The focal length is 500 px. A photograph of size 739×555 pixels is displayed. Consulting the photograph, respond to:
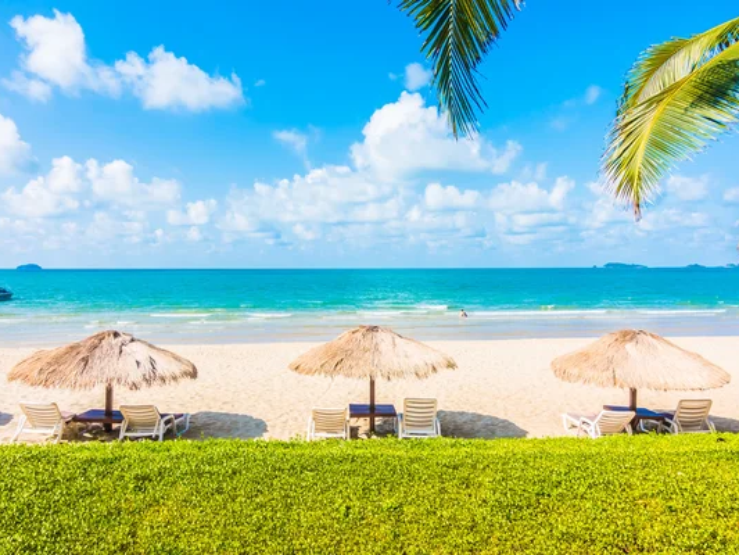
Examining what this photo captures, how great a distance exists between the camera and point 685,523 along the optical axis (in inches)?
139

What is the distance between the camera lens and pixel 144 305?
4514 cm

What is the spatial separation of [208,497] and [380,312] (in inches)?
1288

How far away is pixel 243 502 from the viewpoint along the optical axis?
3.77 metres

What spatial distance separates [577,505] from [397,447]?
5.70 feet

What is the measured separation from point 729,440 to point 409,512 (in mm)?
3940

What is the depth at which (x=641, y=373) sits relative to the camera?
7.93 m

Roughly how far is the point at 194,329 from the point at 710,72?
25.1m

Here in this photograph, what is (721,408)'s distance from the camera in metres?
10.1

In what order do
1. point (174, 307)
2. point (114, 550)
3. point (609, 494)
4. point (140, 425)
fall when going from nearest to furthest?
point (114, 550) < point (609, 494) < point (140, 425) < point (174, 307)

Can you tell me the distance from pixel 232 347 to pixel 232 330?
7858mm

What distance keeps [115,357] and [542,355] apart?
41.8 feet

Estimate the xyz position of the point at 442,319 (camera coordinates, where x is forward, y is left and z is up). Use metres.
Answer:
(31.42, -4.60, -2.66)

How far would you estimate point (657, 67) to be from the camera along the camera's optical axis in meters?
5.10

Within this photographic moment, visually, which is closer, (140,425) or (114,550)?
(114,550)

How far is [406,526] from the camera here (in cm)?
351

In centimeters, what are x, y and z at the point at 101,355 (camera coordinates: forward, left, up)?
(782, 421, -123)

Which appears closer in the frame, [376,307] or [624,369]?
[624,369]

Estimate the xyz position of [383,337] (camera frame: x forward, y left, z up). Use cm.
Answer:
(843, -23, -102)

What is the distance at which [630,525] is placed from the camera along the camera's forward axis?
3.52 m

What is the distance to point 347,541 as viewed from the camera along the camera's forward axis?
334 centimetres

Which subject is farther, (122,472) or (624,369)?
(624,369)

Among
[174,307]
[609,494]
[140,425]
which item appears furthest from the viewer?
[174,307]
